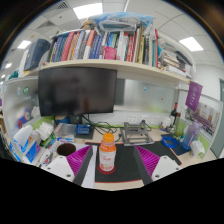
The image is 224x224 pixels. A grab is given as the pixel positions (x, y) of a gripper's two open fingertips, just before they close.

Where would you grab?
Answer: [[97, 144], [117, 144]]

